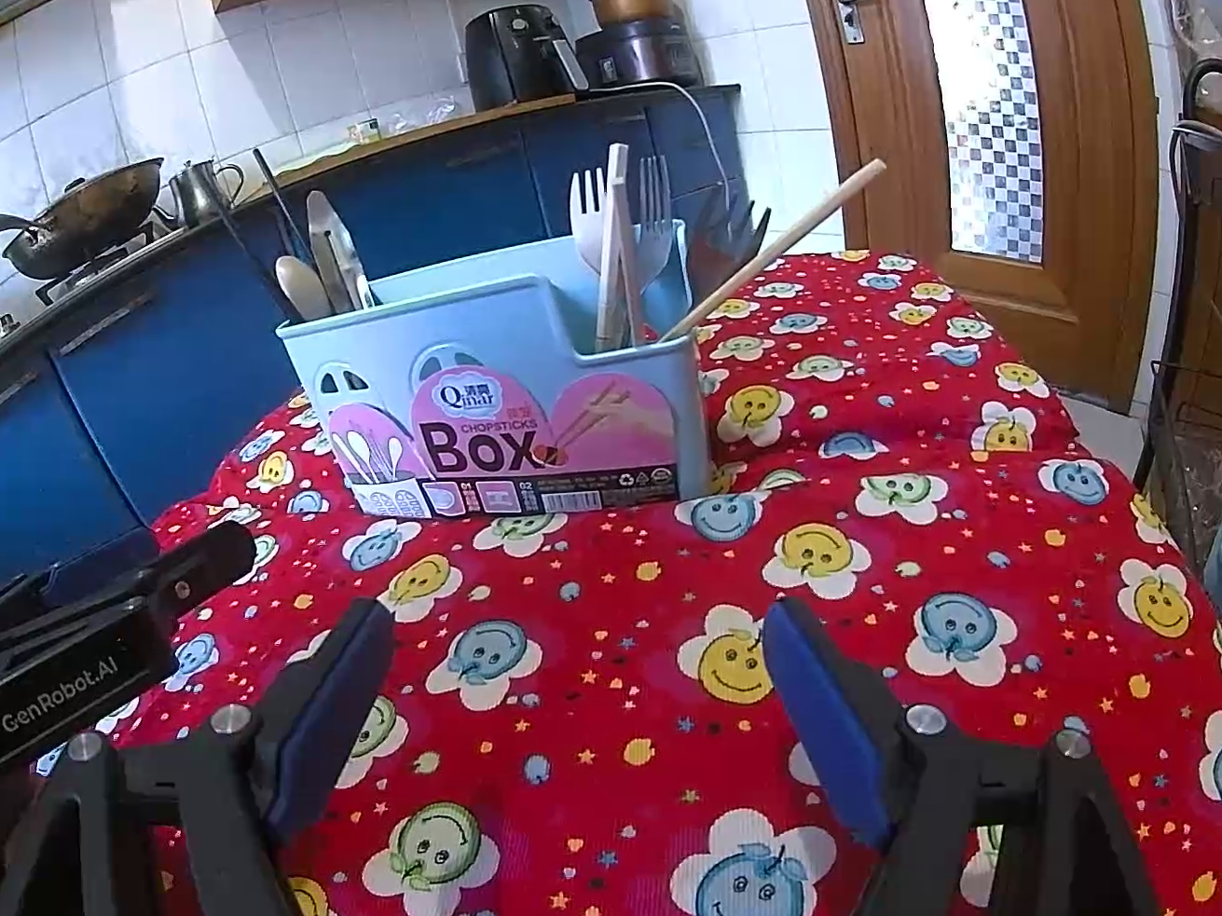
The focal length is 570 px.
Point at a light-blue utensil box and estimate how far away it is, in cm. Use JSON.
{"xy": [467, 396], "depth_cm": 23.3}
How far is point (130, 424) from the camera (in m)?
0.598
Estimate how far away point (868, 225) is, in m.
1.280
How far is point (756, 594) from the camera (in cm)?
18.5
